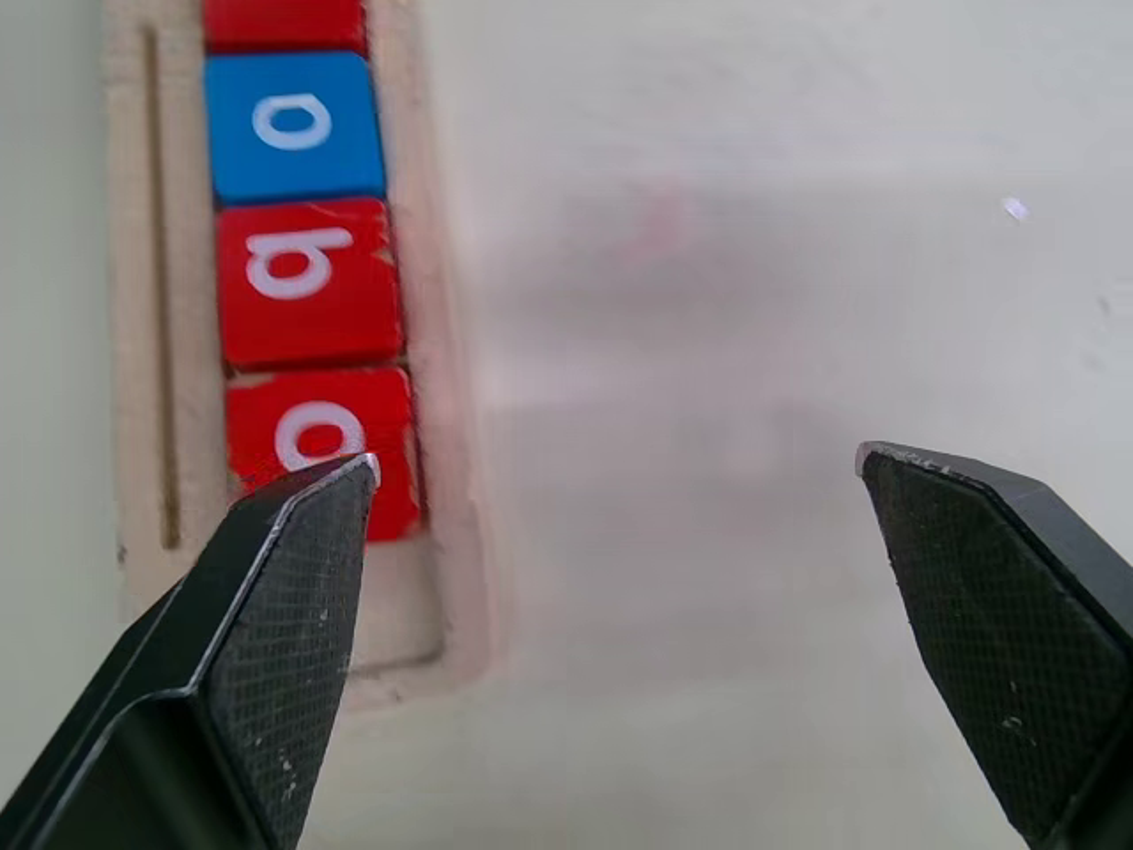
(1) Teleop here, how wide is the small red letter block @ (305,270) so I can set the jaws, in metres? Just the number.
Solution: 0.030
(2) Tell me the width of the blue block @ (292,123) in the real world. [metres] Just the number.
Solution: 0.030
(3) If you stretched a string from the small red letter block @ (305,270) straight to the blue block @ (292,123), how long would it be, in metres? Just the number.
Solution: 0.031
